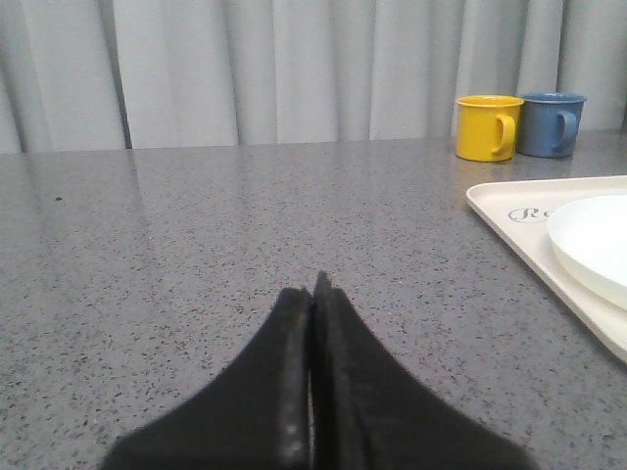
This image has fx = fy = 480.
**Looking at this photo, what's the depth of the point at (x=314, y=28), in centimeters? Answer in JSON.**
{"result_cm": 64.0}

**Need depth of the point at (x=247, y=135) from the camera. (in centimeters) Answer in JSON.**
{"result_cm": 70.1}

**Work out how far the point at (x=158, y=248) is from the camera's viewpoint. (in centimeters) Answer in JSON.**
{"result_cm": 38.0}

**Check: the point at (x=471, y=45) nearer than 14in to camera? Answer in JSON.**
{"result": false}

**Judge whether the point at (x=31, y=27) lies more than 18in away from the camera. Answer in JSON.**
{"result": true}

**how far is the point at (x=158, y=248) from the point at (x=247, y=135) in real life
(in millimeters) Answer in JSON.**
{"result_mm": 352}

